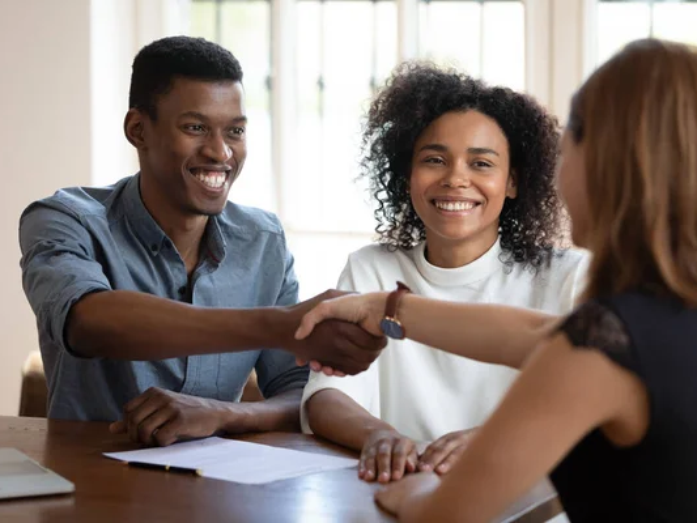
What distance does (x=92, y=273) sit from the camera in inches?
93.2

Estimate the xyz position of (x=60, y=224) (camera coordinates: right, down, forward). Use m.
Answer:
(-0.64, -0.08, 2.55)

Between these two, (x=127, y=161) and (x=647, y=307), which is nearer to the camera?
(x=647, y=307)

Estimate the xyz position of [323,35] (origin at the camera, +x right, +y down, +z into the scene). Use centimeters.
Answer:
(-11, -99, 500)

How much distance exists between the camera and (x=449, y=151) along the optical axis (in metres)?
2.76

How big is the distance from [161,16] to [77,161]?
0.77 metres

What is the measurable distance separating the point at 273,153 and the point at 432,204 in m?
2.41

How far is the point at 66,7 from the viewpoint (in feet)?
15.2

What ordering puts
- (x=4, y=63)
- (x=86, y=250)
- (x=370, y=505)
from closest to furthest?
1. (x=370, y=505)
2. (x=86, y=250)
3. (x=4, y=63)

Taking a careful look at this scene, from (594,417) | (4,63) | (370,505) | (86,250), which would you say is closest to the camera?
(594,417)

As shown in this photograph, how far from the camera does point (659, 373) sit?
1.26 m

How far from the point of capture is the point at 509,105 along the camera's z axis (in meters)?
2.83

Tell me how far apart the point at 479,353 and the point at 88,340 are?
80 cm

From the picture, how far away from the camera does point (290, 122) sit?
5040 millimetres

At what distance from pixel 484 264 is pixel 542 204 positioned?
27 centimetres

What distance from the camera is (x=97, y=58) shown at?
184 inches

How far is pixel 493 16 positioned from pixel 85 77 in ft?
5.68

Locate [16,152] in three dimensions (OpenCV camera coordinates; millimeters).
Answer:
(-1379, -453, 4719)

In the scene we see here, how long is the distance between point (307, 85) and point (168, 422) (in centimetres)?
309

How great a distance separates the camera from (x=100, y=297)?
223 centimetres

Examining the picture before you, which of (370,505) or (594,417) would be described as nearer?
(594,417)

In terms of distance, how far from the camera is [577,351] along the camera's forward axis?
4.10 feet
